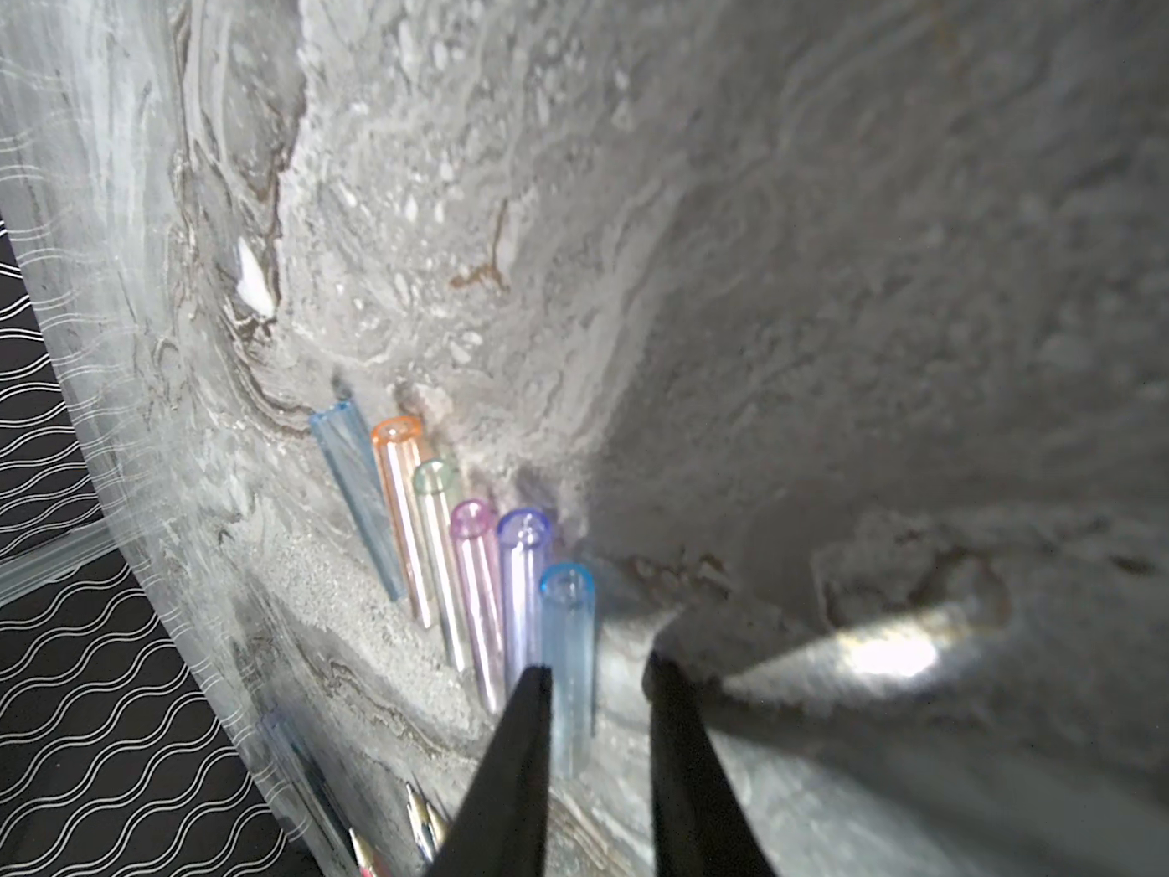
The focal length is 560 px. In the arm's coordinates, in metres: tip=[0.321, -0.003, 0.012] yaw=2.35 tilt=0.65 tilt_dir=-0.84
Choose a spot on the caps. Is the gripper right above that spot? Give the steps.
Caps: at (477, 586)
Spot straight below the gripper: (636, 673)
Error right in the image: about -0.035 m
Error up in the image: about 0.003 m
Image right, in the arm's axes = (cos(yaw), sin(yaw)) = (cos(2.35), sin(2.35)) = (-0.703, 0.711)
Image up, in the arm's axes = (-sin(yaw), cos(yaw)) = (-0.711, -0.703)
Move = error right * image right + error up * image up = -0.035 * (-0.703, 0.711) + 0.003 * (-0.711, -0.703) = (0.022, -0.027) m
Goal = tip + move = (0.321, -0.003) + (0.022, -0.027) = (0.343, -0.030) m
Distance to move = sqrt(0.022^2 + (-0.027)^2) = 0.035 m
Lined up (within 0.02 m)? 0.035 >= 0.02, so no
